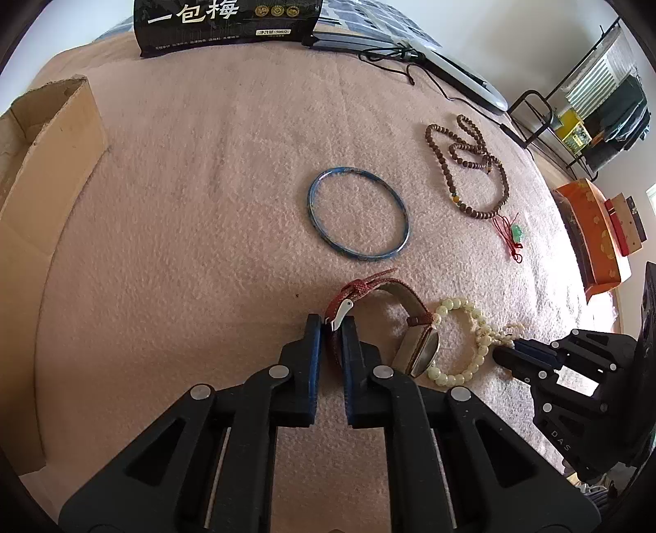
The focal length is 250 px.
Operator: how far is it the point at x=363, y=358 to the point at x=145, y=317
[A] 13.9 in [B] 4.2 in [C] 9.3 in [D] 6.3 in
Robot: B
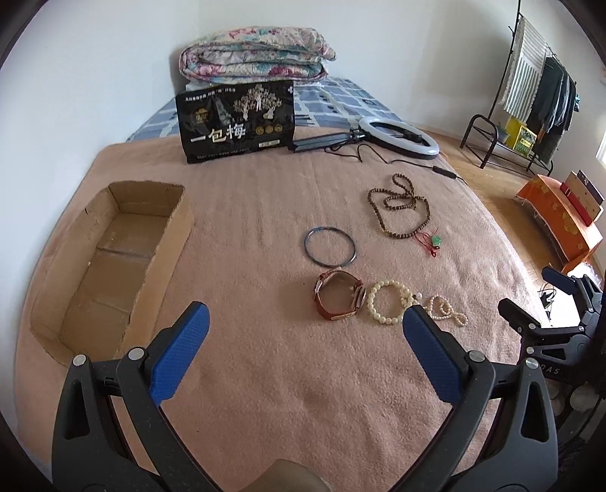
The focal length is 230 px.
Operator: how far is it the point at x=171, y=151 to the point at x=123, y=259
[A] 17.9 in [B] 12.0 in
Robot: B
